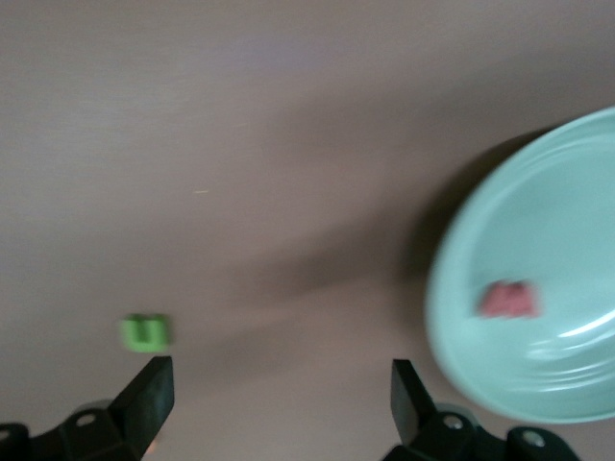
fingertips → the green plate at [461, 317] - 12.7 centimetres
